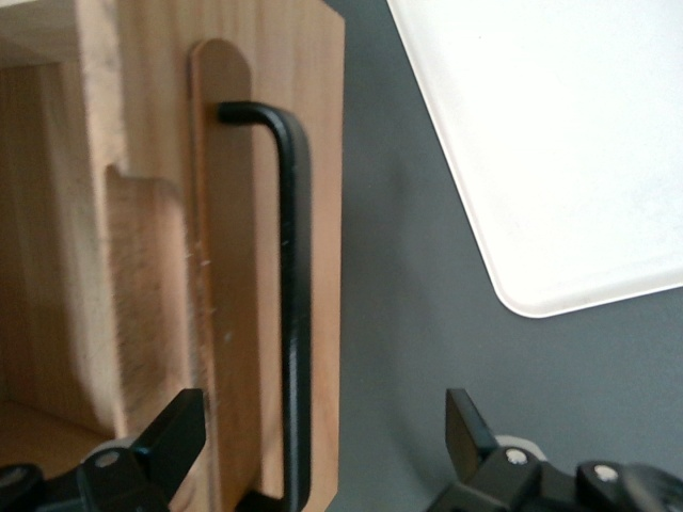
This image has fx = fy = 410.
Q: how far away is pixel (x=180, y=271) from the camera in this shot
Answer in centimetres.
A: 13.7
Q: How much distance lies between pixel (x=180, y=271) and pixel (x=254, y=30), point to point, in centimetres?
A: 10.0
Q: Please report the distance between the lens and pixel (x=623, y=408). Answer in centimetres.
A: 35.2
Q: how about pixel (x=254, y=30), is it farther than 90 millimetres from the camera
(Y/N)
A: Y.
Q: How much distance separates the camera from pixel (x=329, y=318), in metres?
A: 0.228
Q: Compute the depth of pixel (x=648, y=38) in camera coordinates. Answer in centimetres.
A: 30.0
